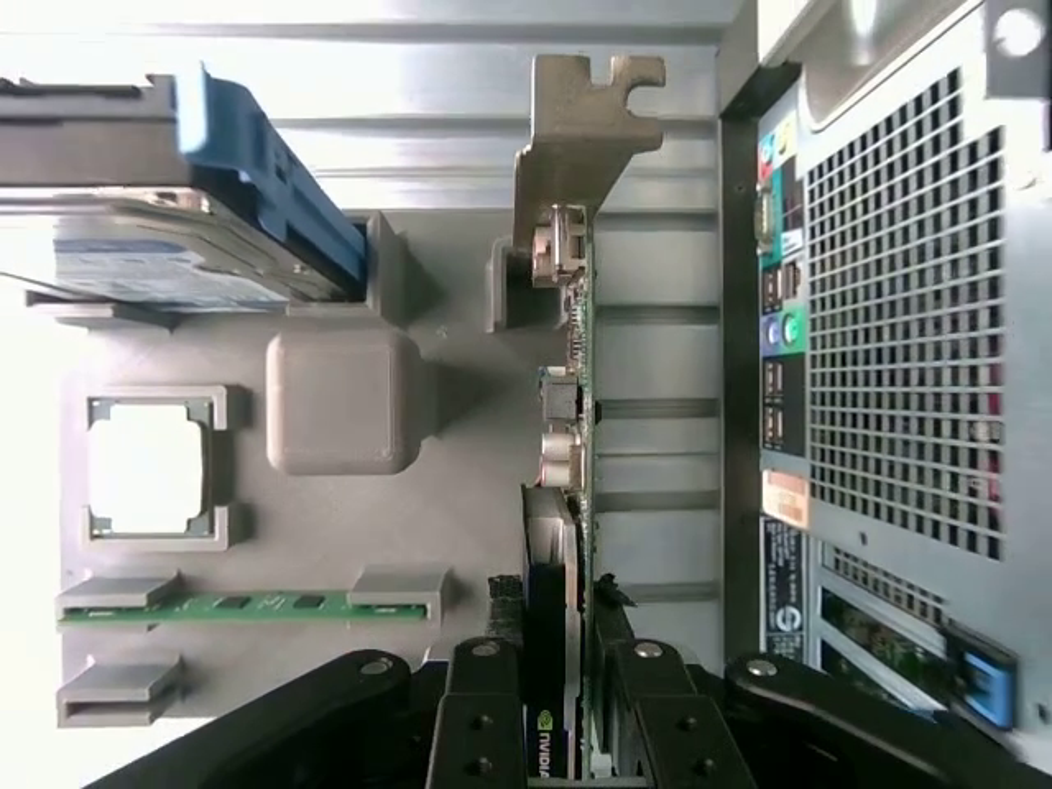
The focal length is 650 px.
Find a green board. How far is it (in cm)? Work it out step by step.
Location: (235, 607)
Opposite edges: (66, 610), (360, 605)
Span in the image = √((360 − 66)² + (610 − 605)²) = 294 px
Real span ≈ 11.0 cm
Depth = focal length × real span / span in the image = 650 × 11.0 / 294 = 24.3 cm
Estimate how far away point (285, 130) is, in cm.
27.1
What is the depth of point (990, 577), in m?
0.14
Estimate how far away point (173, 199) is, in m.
0.12
